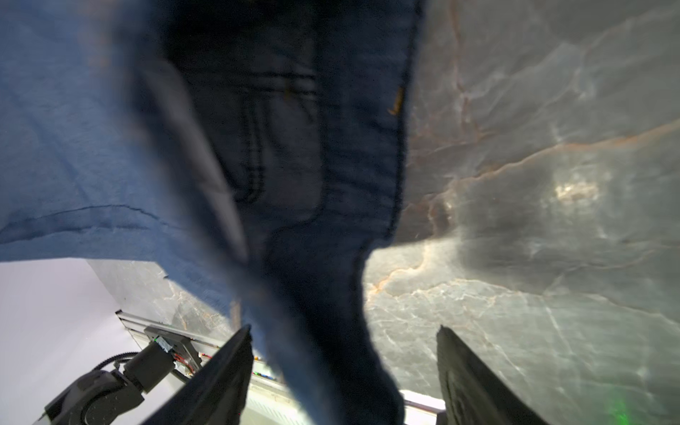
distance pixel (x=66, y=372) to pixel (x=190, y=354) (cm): 43.3
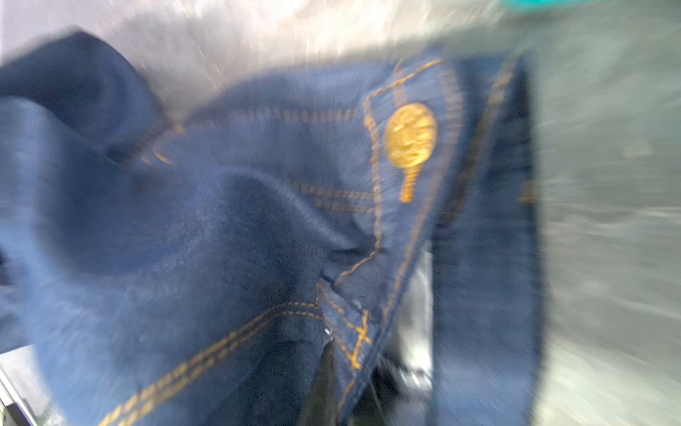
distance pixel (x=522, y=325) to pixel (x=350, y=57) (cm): 14.4
